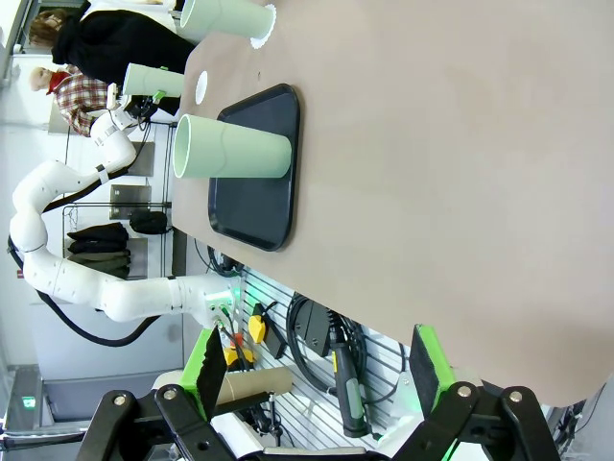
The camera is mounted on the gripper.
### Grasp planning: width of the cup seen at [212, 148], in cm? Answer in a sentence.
Side to side, the width of the cup seen at [212, 148] is about 7.3 cm.

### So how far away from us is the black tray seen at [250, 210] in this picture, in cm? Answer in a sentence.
Along the camera's viewing axis, the black tray seen at [250, 210] is 61.4 cm out.

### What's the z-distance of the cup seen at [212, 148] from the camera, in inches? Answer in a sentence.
The cup seen at [212, 148] appears at a camera distance of 16.6 in.

